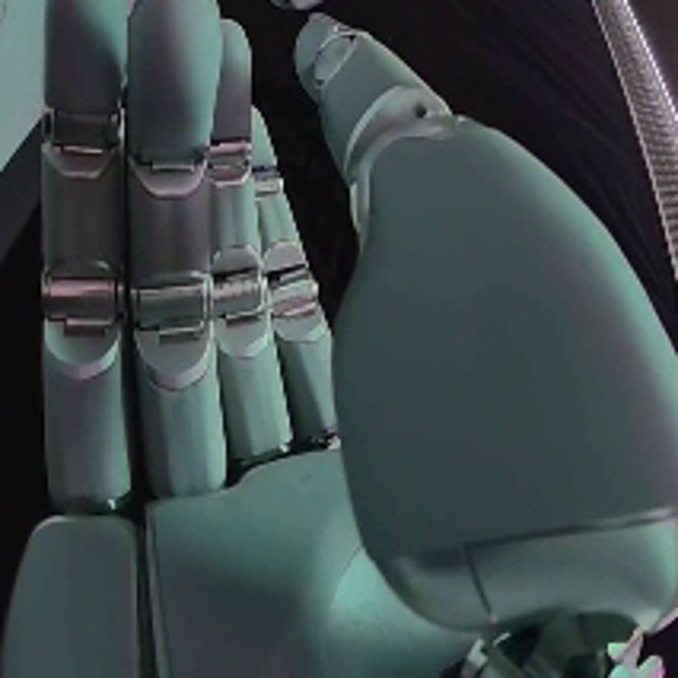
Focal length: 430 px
Determine whether the spot at pixel (565, 141) or the spot at pixel (4, 62) is closer to the camera.
The spot at pixel (4, 62)
Determine whether the spot at pixel (11, 20) or the spot at pixel (628, 202) is closer to the camera.
The spot at pixel (11, 20)
Under 0.9 m from the camera, the spot at pixel (603, 125)?
No
Work out how far the spot at pixel (584, 135) is from the camera's viewpoint.
About 1.58 m
Measure how far the spot at pixel (603, 125) and the spot at pixel (4, 62) are from each other.
About 2.22 m
How far from the camera would you say the spot at pixel (584, 109) is?
About 1.64 m
